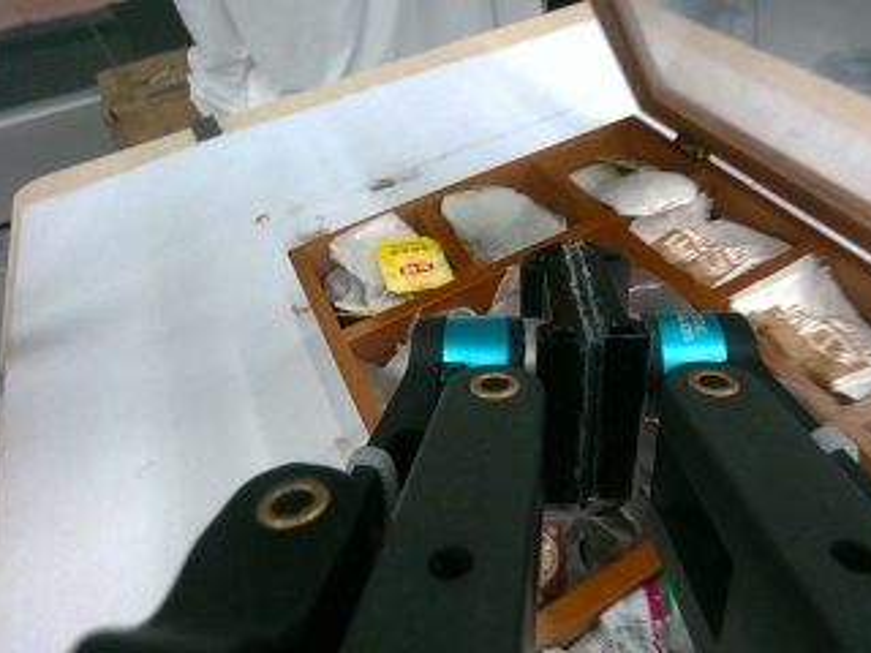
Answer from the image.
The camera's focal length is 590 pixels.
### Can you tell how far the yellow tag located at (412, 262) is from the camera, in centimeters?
~25.2 cm

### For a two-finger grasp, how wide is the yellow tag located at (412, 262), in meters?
~0.027 m

